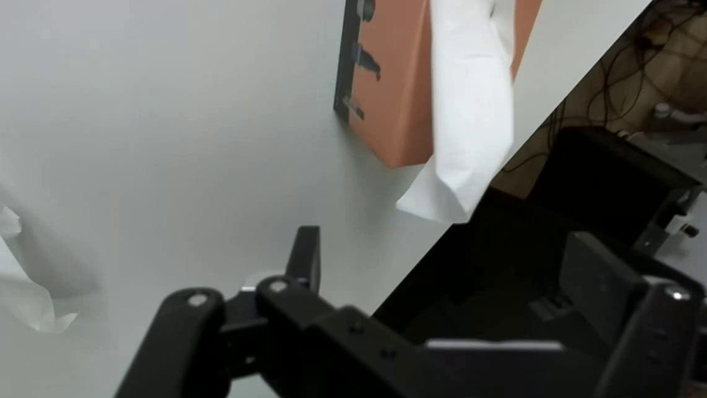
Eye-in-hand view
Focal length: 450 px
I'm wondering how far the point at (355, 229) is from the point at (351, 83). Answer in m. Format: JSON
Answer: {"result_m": 0.236}
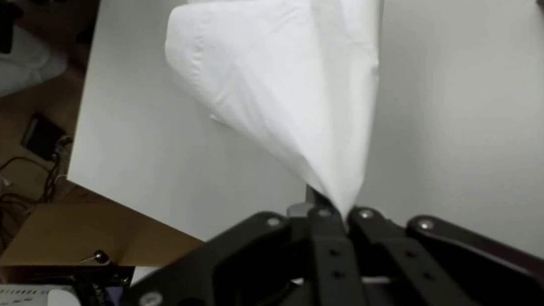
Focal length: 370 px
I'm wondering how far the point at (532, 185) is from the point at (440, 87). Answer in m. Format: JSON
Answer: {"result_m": 0.226}
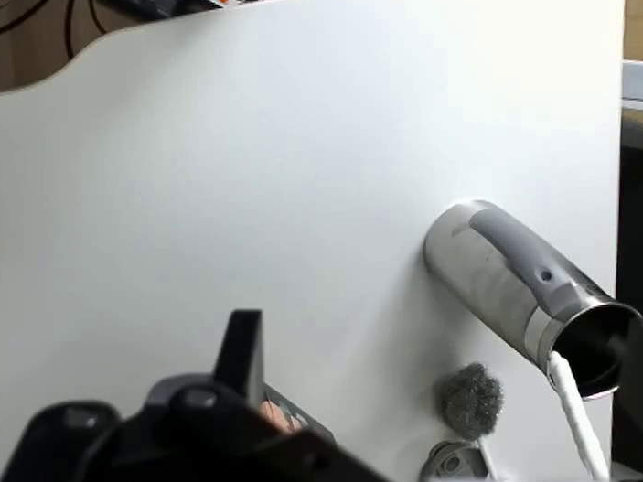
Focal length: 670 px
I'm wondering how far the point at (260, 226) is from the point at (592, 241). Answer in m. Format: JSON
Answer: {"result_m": 0.376}
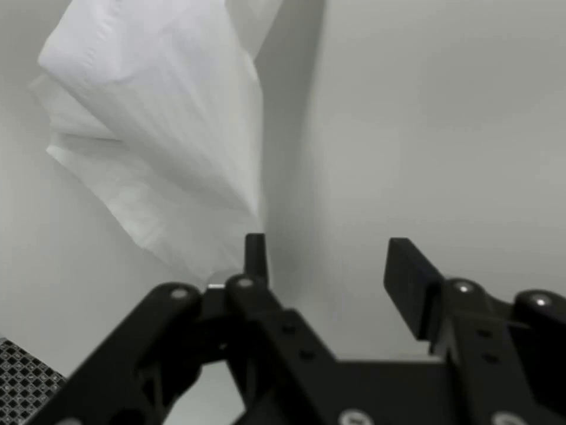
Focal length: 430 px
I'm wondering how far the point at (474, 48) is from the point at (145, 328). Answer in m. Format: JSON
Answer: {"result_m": 0.209}
